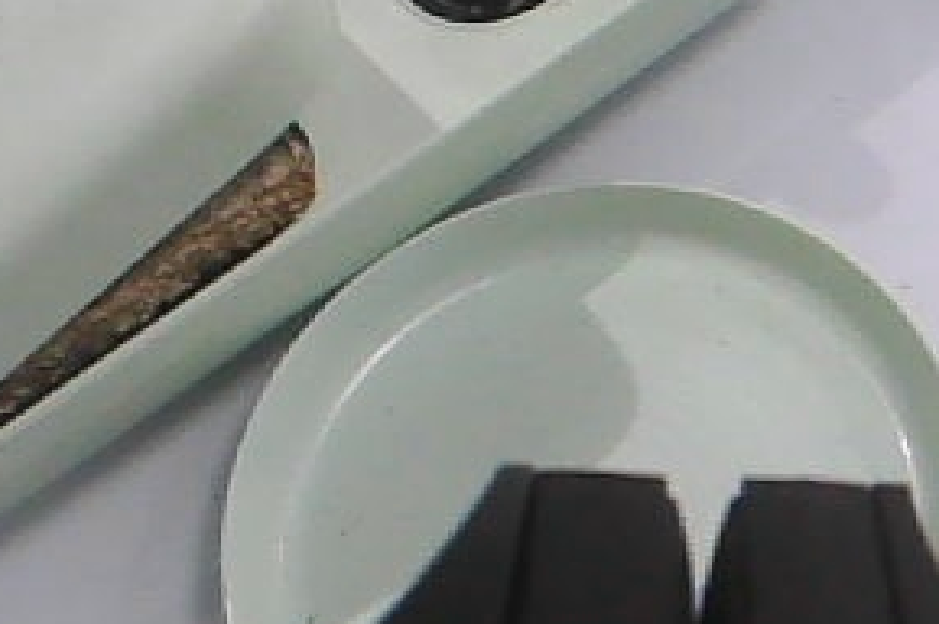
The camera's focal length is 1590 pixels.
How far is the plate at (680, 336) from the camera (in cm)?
40.0
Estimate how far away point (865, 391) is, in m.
0.419
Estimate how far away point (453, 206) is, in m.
0.449
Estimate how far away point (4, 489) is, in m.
0.375
